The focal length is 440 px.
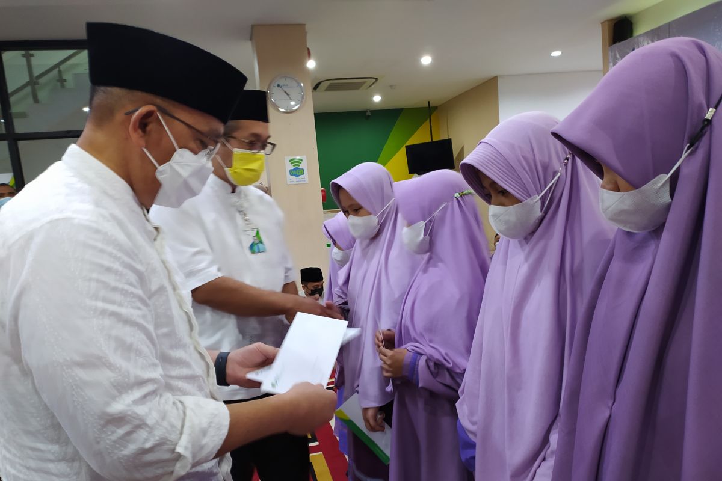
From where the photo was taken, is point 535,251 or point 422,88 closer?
point 535,251

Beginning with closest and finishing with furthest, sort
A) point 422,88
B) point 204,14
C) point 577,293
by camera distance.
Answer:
1. point 577,293
2. point 204,14
3. point 422,88

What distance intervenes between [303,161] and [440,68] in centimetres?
340

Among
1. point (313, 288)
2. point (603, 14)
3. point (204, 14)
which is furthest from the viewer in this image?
point (603, 14)

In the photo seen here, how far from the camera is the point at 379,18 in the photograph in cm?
456

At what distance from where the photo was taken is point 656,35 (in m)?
4.75

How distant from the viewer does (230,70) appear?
3.57ft

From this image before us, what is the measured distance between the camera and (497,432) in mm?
1281

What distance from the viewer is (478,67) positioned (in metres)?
6.92

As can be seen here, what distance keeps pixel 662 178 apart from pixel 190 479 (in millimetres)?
1133

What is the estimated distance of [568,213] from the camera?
1.21 meters

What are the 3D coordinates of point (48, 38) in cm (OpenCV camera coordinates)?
(-317, -205, 448)

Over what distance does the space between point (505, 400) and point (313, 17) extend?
165 inches

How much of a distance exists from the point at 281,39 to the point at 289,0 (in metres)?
0.60

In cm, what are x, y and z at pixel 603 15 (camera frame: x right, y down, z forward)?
(288, -266, 523)

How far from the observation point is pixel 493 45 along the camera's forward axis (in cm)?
590

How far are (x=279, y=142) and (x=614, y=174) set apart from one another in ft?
12.9

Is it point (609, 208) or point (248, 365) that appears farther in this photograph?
point (248, 365)

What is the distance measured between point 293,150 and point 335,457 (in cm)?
297

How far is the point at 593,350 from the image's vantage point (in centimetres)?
97

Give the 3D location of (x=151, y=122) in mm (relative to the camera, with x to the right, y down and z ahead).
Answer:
(-405, -228, 854)

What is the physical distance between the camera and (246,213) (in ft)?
5.46

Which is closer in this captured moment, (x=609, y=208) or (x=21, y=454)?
(x=21, y=454)
